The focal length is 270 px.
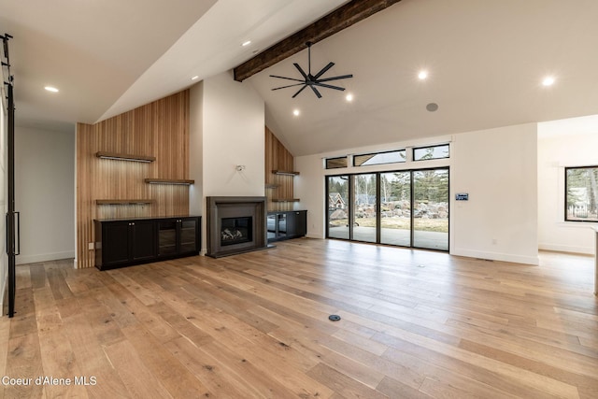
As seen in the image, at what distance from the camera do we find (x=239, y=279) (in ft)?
14.4

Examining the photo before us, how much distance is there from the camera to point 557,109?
504 cm

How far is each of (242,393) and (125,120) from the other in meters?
5.85

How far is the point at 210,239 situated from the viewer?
19.9ft

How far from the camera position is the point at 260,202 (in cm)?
706

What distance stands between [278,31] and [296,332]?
440 centimetres

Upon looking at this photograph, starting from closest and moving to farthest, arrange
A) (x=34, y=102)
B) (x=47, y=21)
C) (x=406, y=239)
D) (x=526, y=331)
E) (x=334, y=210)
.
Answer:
(x=47, y=21) < (x=526, y=331) < (x=34, y=102) < (x=406, y=239) < (x=334, y=210)

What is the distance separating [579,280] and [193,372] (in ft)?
18.7

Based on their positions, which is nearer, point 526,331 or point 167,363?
point 167,363

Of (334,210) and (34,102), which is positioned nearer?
(34,102)

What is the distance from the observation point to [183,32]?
7.70ft

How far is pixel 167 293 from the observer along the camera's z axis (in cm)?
371

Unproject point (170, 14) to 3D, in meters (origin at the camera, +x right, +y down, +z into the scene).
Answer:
(-0.98, -1.41, 2.08)

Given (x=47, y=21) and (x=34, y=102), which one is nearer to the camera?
(x=47, y=21)

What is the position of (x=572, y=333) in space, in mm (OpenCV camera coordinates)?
(2642, 1292, 2637)

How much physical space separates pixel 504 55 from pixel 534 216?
10.1ft

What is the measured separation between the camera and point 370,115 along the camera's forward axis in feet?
21.9

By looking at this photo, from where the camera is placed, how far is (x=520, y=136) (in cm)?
545

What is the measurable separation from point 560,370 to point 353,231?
6.27 m

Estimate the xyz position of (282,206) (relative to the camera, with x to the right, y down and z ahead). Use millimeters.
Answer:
(-542, 217, 9039)

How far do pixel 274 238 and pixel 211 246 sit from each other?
8.17ft

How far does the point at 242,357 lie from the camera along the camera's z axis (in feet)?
7.34

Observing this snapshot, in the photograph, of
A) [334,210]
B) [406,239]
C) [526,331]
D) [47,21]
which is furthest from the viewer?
[334,210]
